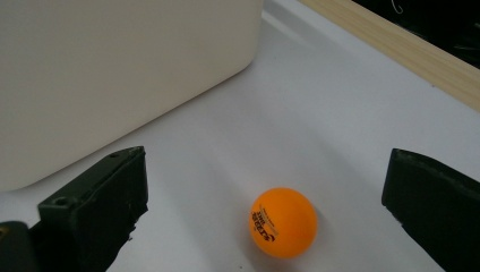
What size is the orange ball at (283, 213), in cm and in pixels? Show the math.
True size ~ 3.8 cm
Edge pixels: (283, 188), (283, 257)
Size in the image = 257 - 188 = 69 px
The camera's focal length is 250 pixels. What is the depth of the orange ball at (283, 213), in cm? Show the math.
Distance = focal length * true size / size in the image = 250 * 3.8 / 69 = 13.8 cm
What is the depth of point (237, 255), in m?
0.156
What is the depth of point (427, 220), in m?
0.077
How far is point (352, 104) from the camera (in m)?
0.226
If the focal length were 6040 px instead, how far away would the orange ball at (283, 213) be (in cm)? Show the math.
Distance = focal length * true size / size in the image = 6040 * 3.8 / 69 = 332.6 cm
